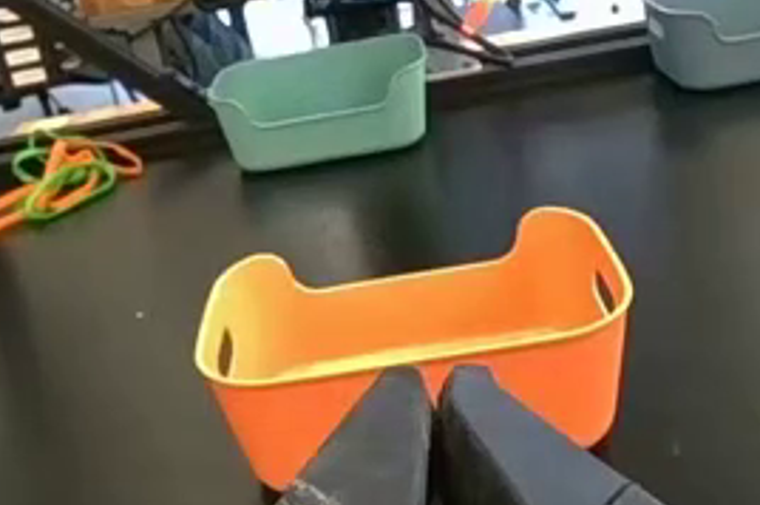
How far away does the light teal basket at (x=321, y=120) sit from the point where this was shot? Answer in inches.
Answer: roughly 24.7 in
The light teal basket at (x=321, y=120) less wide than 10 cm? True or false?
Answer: false
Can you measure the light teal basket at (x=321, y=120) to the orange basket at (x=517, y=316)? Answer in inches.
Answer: roughly 11.0 in
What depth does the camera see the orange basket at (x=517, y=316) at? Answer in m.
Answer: roughly 0.391 m
